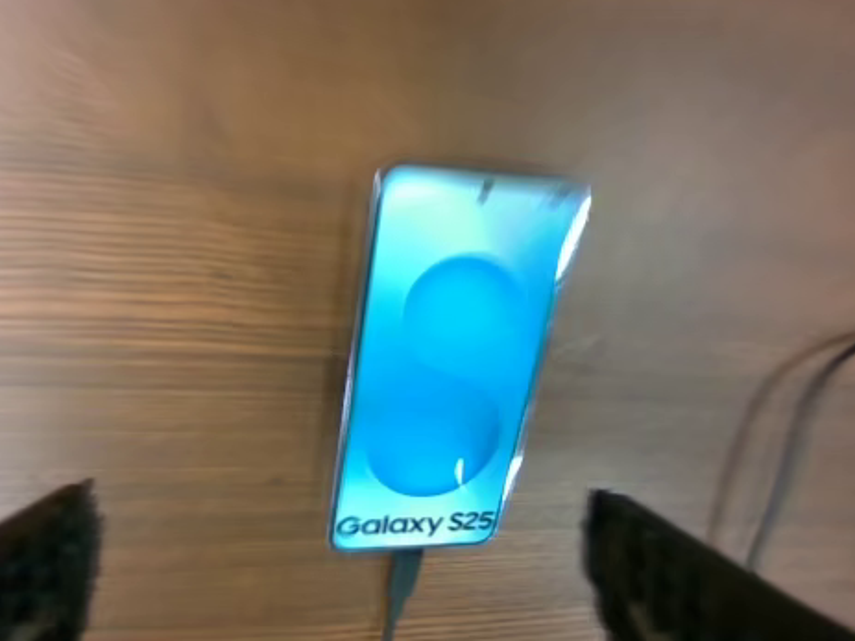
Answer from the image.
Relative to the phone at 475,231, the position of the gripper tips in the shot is lower.
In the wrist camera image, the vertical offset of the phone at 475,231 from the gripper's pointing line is 1.3 cm up.
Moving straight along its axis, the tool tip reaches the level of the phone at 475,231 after 10.4 cm.
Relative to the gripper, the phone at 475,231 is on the right.
